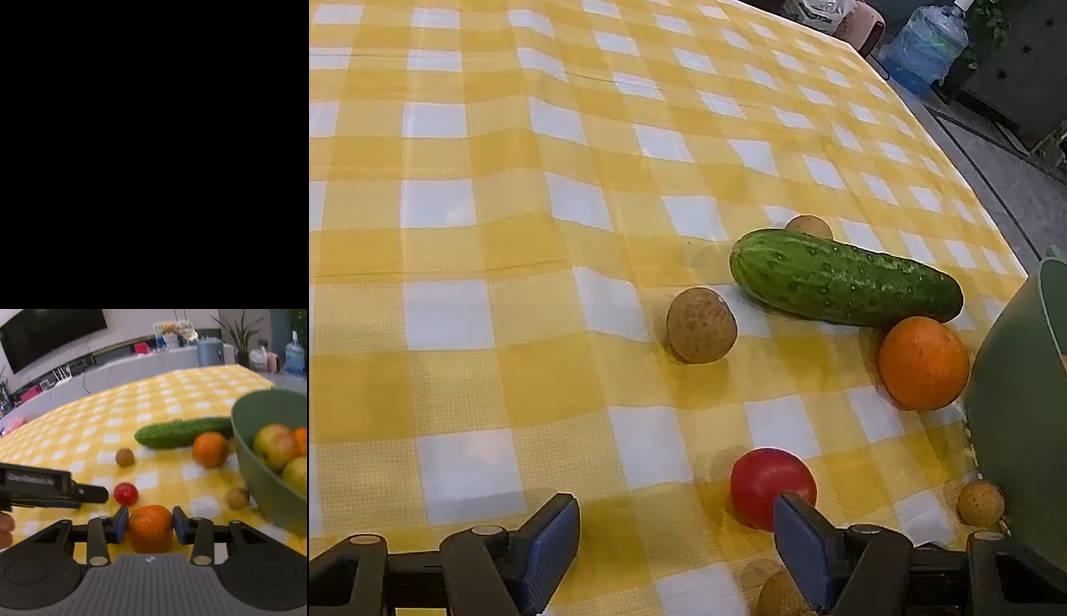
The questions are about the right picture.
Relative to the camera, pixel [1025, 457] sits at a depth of 22.0cm.
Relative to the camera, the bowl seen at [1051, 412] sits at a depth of 20.7cm.
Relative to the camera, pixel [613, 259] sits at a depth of 22.7cm.
